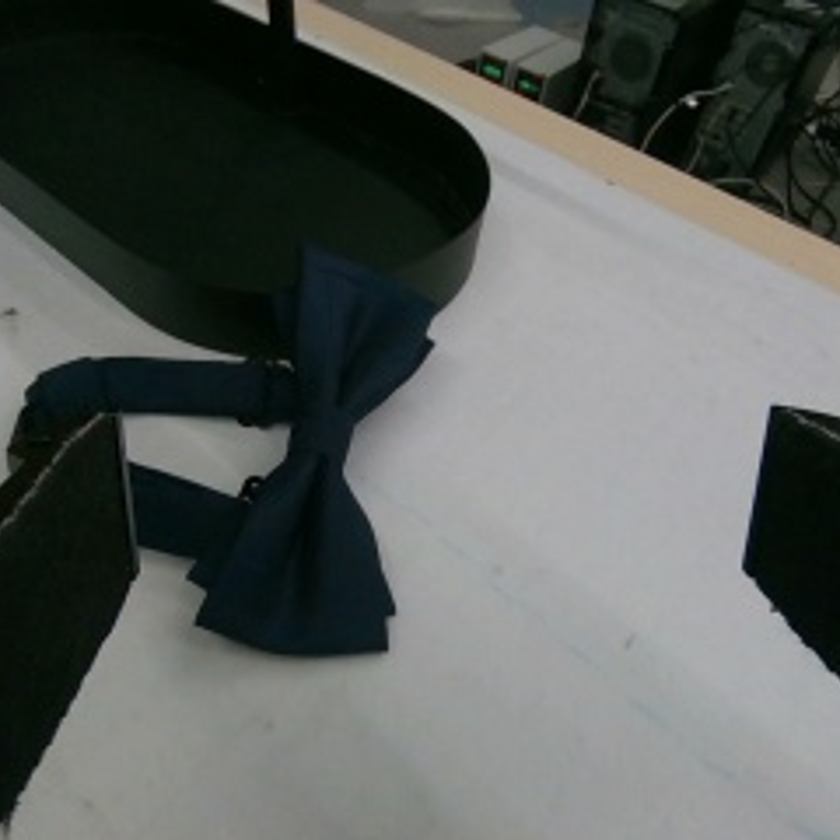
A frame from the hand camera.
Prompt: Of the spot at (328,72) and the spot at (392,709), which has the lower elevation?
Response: The spot at (392,709).

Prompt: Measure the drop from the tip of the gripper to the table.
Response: 9.4 cm.

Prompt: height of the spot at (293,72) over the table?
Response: 2.3 cm.

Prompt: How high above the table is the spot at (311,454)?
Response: 2.2 cm.

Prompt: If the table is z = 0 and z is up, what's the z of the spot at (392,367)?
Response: 2.3 cm.

